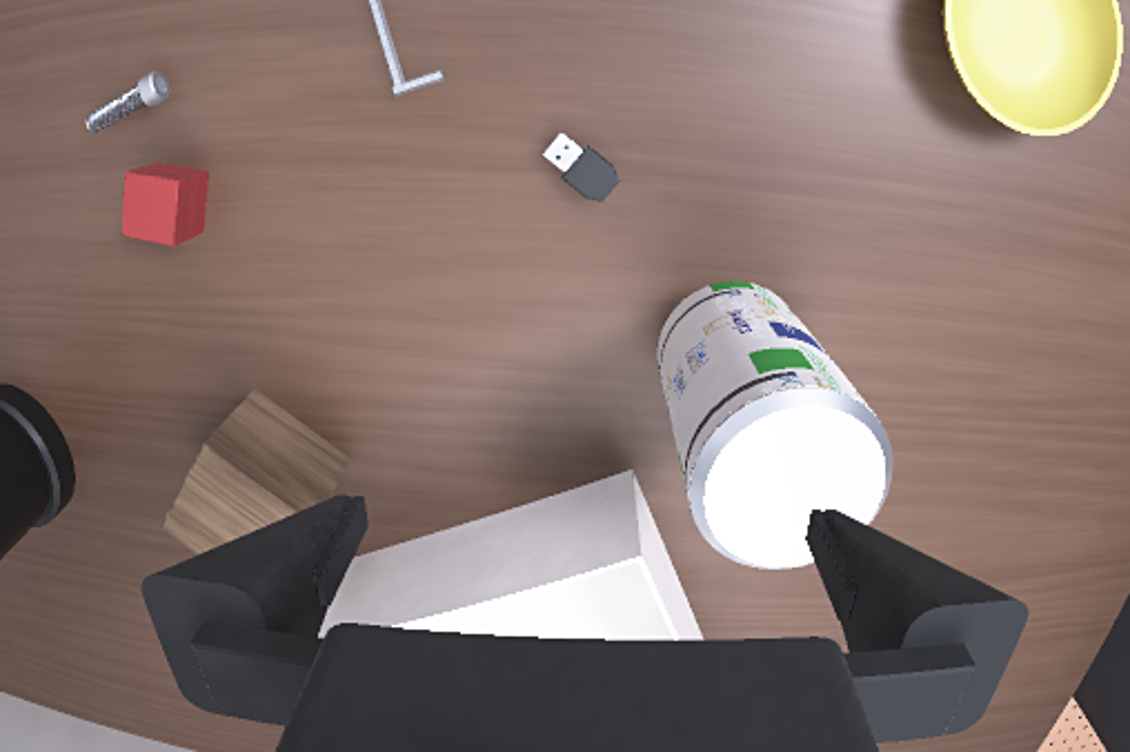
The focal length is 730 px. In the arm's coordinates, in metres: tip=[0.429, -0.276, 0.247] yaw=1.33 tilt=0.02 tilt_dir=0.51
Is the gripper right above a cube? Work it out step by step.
Cube: pixel (165, 203)
Where the gripper would land: (587, 268)
Error right in the picture ≈ -0.181 m
Error up in the picture ≈ 0.036 m
Picture right, in the arm's axes = (cos(yaw), sin(yaw)) = (cos(1.33), sin(1.33)) = (0.238, 0.971)
Picture up, in the arm's axes = (-sin(yaw), cos(yaw)) = (-0.971, 0.238)
Move = error right * picture right + error up * picture up = -0.181 * (0.238, 0.971) + 0.036 * (-0.971, 0.238) = (-0.078, -0.167) m
Goal = tip + move = (0.429, -0.276) + (-0.078, -0.167) = (0.351, -0.443) m
Length of the move = sqrt((-0.078)^2 + (-0.167)^2) = 0.184 m
Lined up (within 0.02 m)? 0.184 >= 0.02, so no
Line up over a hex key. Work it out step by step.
Hex key: pixel (388, 45)
Where the gripper would land: (587, 268)
Error right in the picture ≈ -0.085 m
Error up in the picture ≈ 0.095 m
Picture right, in the arm's axes = (cos(yaw), sin(yaw)) = (cos(1.33), sin(1.33)) = (0.238, 0.971)
Picture up, in the arm's axes = (-sin(yaw), cos(yaw)) = (-0.971, 0.238)
Move = error right * picture right + error up * picture up = -0.085 * (0.238, 0.971) + 0.095 * (-0.971, 0.238) = (-0.112, -0.060) m
Goal = tip + move = (0.429, -0.276) + (-0.112, -0.060) = (0.317, -0.336) m
Length of the move = sqrt((-0.112)^2 + (-0.060)^2) = 0.127 m
Lined up before moving (within 0.02 m)? 0.127 >= 0.02, so no
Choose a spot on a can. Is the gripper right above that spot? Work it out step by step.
Can: pixel (766, 426)
Where the gripper would land: (587, 268)
Error right in the picture ≈ 0.052 m
Error up in the picture ≈ -0.013 m
Picture right, in the arm's axes = (cos(yaw), sin(yaw)) = (cos(1.33), sin(1.33)) = (0.238, 0.971)
Picture up, in the arm's axes = (-sin(yaw), cos(yaw)) = (-0.971, 0.238)
Move = error right * picture right + error up * picture up = 0.052 * (0.238, 0.971) + (-0.013) * (-0.971, 0.238) = (0.025, 0.047) m
Goal = tip + move = (0.429, -0.276) + (0.025, 0.047) = (0.454, -0.229) m
Length of the move = sqrt(0.025^2 + 0.047^2) = 0.053 m
Lined up (within 0.02 m)? 0.053 >= 0.02, so no
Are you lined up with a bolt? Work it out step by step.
Bolt: pixel (130, 101)
Where the gripper would land: (587, 268)
Error right in the picture ≈ -0.208 m
Error up in the picture ≈ 0.082 m
Picture right, in the arm's axes = (cos(yaw), sin(yaw)) = (cos(1.33), sin(1.33)) = (0.238, 0.971)
Picture up, in the arm's axes = (-sin(yaw), cos(yaw)) = (-0.971, 0.238)
Move = error right * picture right + error up * picture up = -0.208 * (0.238, 0.971) + 0.082 * (-0.971, 0.238) = (-0.129, -0.182) m
Goal = tip + move = (0.429, -0.276) + (-0.129, -0.182) = (0.300, -0.458) m
Length of the move = sqrt((-0.129)^2 + (-0.182)^2) = 0.223 m
Lined up (within 0.02 m)? 0.223 >= 0.02, so no
